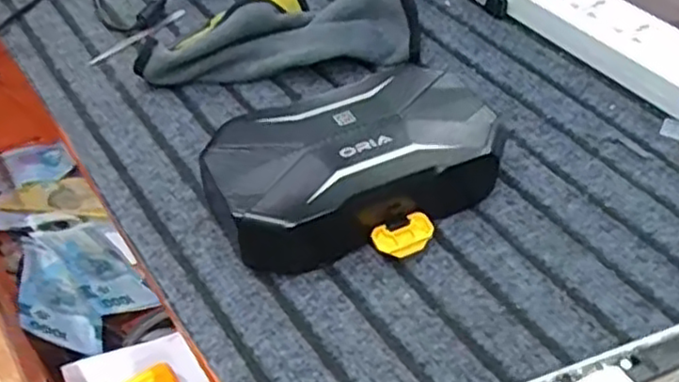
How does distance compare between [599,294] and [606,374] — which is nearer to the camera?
[606,374]

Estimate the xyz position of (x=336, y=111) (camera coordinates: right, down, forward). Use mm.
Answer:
(-2, -51, 459)

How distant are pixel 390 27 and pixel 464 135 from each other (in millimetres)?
176

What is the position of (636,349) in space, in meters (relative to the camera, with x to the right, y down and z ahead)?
(0.154, 0.082, 0.360)

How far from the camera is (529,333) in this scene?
392 millimetres

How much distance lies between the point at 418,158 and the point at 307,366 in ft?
0.46

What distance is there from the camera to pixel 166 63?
54.6 cm

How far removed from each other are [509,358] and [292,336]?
121 mm

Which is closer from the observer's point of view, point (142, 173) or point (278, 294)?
point (278, 294)

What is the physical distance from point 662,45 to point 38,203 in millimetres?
602

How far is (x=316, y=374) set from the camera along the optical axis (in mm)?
380

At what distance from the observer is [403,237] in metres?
0.43

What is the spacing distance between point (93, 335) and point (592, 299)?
396 mm

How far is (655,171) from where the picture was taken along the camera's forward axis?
18.98 inches

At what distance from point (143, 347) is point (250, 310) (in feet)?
0.48

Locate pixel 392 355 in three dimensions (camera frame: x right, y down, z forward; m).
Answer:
(0.029, 0.091, 0.386)

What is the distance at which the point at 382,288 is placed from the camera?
0.42 meters

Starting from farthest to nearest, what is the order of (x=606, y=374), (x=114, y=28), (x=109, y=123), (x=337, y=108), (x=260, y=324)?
(x=114, y=28), (x=109, y=123), (x=337, y=108), (x=260, y=324), (x=606, y=374)

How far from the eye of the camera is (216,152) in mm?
443

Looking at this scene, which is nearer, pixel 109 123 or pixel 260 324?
pixel 260 324

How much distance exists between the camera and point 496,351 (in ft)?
1.26

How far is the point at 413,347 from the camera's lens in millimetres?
388

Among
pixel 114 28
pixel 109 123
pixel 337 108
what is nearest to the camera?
pixel 337 108
